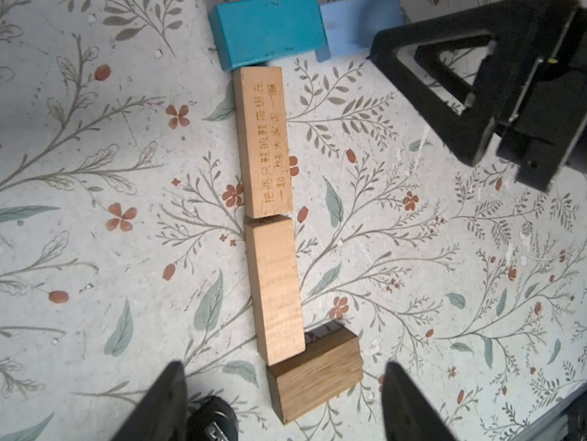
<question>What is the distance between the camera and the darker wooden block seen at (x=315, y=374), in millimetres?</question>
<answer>218</answer>
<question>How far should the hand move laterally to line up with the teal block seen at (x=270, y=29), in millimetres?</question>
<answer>left by 6</answer>
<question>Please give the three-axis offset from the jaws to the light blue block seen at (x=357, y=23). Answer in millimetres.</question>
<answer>right by 44, up by 63, forward by 166</answer>
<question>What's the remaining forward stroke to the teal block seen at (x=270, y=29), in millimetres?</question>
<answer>140</answer>
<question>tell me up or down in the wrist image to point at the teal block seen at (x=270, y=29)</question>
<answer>up</answer>
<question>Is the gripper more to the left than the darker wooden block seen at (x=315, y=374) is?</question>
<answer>Yes</answer>
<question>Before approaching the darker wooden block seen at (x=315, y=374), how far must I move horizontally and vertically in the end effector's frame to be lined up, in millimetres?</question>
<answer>right by 20, down by 110</answer>
